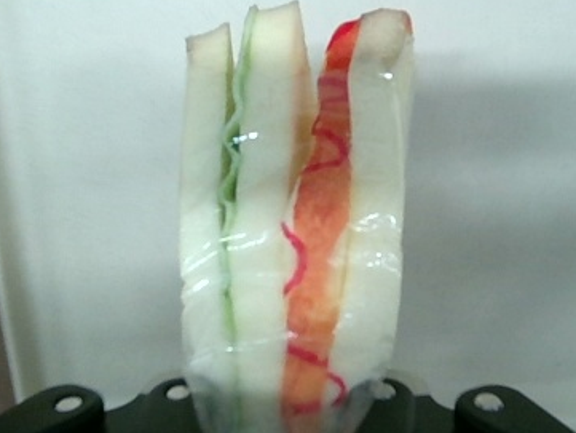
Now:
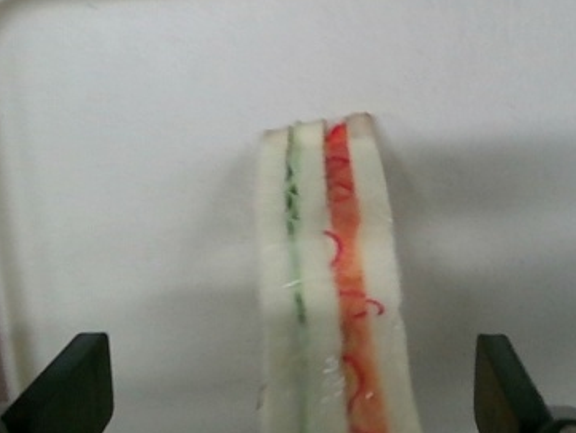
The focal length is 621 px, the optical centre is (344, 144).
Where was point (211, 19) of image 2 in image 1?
out of view
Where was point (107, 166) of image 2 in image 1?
[104, 29]
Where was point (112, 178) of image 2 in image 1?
[109, 43]
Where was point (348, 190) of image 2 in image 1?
moved
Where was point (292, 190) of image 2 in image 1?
moved
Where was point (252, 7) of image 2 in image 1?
out of view
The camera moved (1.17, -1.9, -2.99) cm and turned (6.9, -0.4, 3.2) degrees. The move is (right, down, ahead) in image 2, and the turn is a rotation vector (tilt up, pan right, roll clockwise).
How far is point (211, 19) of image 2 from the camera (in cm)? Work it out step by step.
Match in image 1: out of view, so can't triangulate
Estimated depth ≈ 25.2 cm
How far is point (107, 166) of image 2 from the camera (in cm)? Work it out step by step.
Match in image 1: (104, 29)
Lens distortion: small
Corrected for the turn = (104, 29) rotated by (-6.9, 0.4, -3.2) degrees = (108, 118)
Disparity in y = 118 - 166 = -48 px
Pixels from centre = 118 - 144 = -26 px
Depth = (focal length * move down - pixels from centre * move ahead) / disparity = (621 * (-1.9) - (-26) * (-2.99)) / (-48) = (-1179.9 - 77.74) / (-48) = -1257.64 / (-48) = 26.2 cm
